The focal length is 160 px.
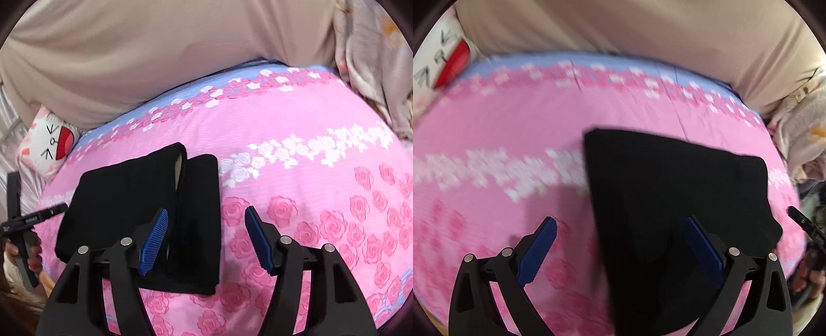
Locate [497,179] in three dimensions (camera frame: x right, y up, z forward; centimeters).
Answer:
(-15.8, -0.8, 16.0)

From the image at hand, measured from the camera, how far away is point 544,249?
8.8 centimetres

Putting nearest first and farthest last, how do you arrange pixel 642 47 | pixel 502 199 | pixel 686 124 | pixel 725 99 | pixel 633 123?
pixel 502 199
pixel 633 123
pixel 686 124
pixel 642 47
pixel 725 99

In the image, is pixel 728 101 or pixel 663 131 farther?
pixel 728 101

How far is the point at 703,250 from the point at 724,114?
1.437 feet

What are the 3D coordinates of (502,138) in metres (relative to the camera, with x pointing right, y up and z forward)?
(-0.180, 0.052, 0.190)

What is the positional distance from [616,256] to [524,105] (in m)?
0.281

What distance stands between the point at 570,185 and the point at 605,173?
0.057 m

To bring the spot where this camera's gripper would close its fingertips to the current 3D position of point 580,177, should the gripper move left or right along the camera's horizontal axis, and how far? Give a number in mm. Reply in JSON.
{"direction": "left", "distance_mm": 48}

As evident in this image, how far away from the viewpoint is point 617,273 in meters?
0.112

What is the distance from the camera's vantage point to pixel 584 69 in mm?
328

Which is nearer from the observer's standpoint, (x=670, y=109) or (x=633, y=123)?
(x=633, y=123)

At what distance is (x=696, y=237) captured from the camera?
0.089 metres

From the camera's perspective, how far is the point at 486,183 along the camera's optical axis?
153 millimetres

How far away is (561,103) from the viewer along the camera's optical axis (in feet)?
0.820

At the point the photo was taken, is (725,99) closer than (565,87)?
No

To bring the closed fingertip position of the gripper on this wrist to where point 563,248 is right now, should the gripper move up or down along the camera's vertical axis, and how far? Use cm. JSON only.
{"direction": "down", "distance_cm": 4.4}

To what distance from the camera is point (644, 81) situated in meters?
0.347

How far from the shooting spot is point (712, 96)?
15.71 inches

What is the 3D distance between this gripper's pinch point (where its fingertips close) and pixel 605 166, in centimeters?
4.9

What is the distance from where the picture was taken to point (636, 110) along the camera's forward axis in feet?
0.907

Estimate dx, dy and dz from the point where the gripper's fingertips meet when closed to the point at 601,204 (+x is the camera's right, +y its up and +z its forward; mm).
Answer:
(-16, 7, 7)

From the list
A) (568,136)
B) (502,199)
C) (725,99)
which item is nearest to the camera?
(502,199)

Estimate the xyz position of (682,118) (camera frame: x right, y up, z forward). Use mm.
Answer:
(130, 113, 300)

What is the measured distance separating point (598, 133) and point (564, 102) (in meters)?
0.135

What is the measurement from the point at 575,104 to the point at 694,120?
0.247 meters

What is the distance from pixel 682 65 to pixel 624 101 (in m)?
0.300
